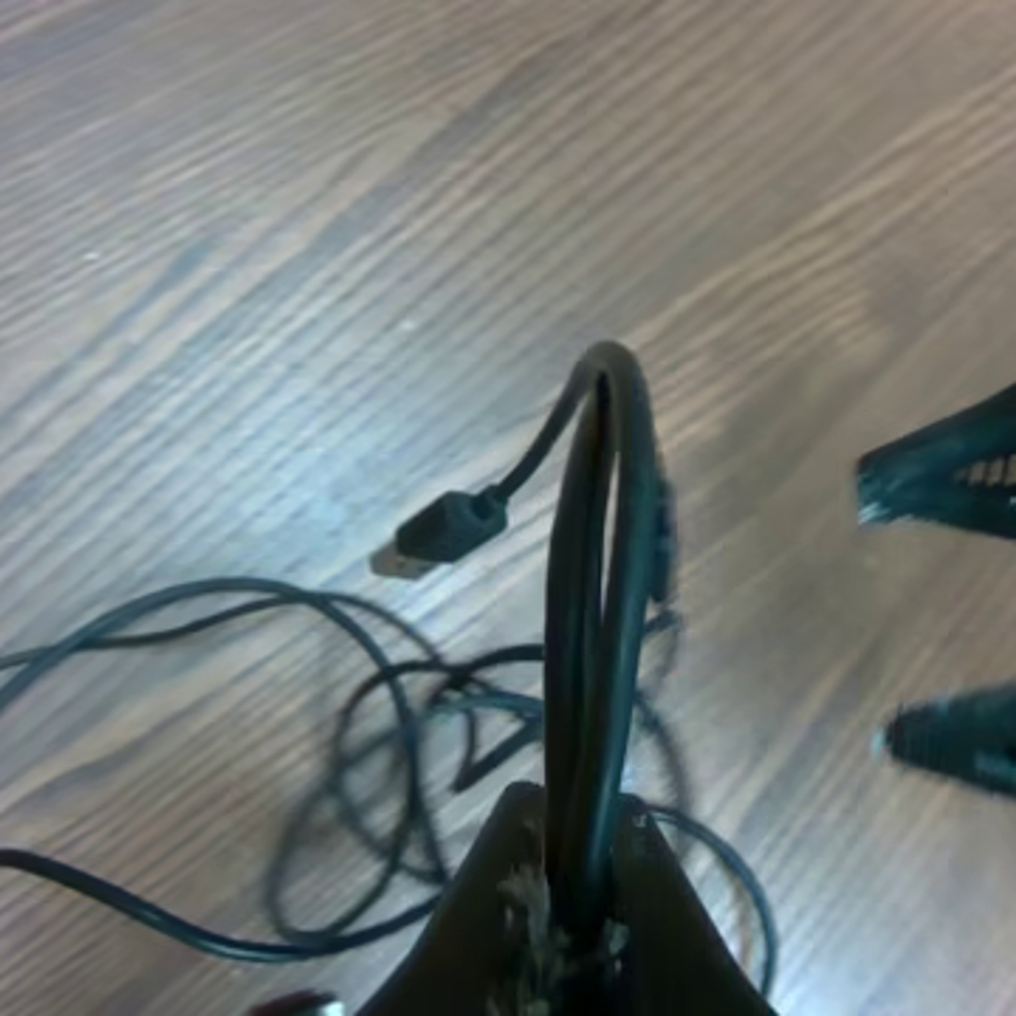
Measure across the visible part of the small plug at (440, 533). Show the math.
Real size ≈ 5.1 cm
Edges: (379, 575), (494, 498)
Apparent size = √((494 − 379)² + (575 − 498)²) = 138 px
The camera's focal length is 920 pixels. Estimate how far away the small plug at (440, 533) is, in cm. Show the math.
Depth = focal length × real size ÷ apparent size = 920 × 5.1 ÷ 138 = 34.0 cm
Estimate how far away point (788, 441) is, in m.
0.398
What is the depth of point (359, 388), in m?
0.344
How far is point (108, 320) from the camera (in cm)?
32.0
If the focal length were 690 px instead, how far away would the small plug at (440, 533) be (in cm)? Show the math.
Depth = focal length × real size ÷ apparent size = 690 × 5.1 ÷ 138 = 25.5 cm
